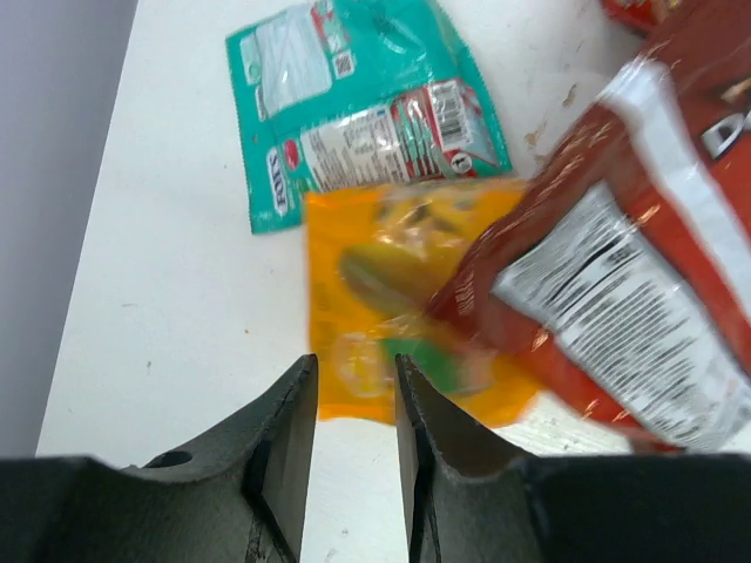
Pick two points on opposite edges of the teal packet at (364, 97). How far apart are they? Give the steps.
Actual size ≈ 16.0 cm
Endpoints: (240, 130), (477, 68)
Size in the image = sqrt((477 - 240)^2 + (130 - 68)^2) = 245 px
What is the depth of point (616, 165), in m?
0.139
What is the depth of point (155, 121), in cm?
33.1
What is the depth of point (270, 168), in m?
0.300
